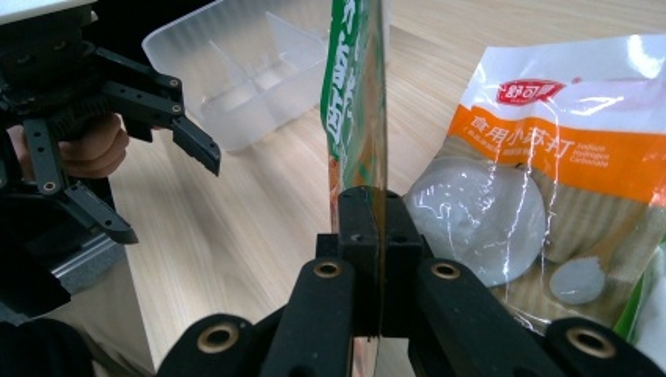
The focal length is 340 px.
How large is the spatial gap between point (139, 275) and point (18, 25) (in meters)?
0.190

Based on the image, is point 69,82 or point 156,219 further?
point 156,219

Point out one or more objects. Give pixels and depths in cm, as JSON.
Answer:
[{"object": "white-and-orange packet", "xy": [550, 157], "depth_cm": 20.8}]

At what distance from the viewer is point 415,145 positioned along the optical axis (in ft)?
0.995

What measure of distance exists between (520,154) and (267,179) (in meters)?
0.208

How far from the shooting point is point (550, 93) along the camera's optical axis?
228 mm

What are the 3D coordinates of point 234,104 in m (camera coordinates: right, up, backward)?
(-0.117, 0.101, -0.409)

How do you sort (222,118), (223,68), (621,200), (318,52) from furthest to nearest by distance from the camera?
(223,68) → (318,52) → (222,118) → (621,200)

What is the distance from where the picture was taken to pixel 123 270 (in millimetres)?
407

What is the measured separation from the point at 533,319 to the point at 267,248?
18.2 cm

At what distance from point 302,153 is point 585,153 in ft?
0.727

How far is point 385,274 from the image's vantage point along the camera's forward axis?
7.4 cm

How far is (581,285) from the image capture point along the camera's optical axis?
17.1 centimetres

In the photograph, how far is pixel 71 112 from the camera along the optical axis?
0.682 feet

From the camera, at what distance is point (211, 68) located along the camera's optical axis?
0.409 metres

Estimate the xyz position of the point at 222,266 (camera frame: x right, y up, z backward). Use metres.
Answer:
(-0.087, -0.061, -0.268)

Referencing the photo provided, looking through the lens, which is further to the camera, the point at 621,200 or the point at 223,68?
the point at 223,68

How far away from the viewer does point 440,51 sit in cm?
38.6
